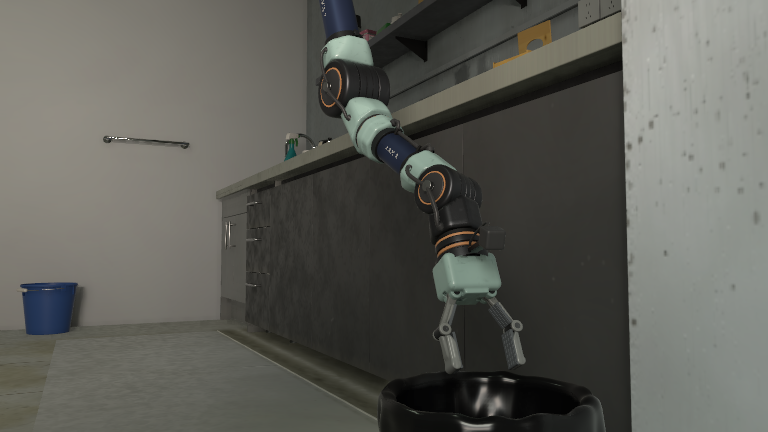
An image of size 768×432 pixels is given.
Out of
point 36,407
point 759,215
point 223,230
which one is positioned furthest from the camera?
point 223,230

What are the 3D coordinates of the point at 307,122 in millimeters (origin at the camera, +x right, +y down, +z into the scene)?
(-538, -658, 4242)

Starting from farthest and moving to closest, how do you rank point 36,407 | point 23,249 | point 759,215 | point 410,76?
point 23,249, point 410,76, point 36,407, point 759,215

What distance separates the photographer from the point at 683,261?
2.790ft

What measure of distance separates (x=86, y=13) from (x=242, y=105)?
3.480 feet

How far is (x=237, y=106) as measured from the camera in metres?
4.05

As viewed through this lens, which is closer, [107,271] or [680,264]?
[680,264]

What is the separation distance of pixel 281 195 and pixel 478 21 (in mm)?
1138

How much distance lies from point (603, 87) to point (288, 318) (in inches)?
73.41

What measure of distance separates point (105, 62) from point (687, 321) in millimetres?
3723

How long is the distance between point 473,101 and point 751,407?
847 mm

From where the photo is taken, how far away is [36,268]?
3471mm

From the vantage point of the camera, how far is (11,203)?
11.261ft

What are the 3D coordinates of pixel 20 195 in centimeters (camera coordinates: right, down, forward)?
(-208.3, -11.7, 345.4)

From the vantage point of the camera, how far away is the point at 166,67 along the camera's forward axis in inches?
151.77

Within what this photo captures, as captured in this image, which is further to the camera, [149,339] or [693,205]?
[149,339]

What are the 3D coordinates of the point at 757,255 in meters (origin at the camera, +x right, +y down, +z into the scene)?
(0.470, 0.050, 0.758)

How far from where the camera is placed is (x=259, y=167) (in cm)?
409.3

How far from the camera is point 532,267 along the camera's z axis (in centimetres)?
121.4

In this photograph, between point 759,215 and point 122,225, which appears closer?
point 759,215

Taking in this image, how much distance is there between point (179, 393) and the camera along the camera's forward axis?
72.97 inches

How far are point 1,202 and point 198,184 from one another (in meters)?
1.09

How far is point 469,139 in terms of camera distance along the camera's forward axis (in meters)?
1.42
